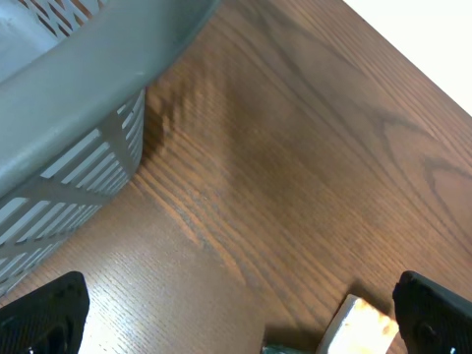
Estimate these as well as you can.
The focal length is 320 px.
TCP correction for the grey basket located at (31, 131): 5.0 cm to the left, then 4.8 cm up
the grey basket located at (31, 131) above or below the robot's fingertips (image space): above
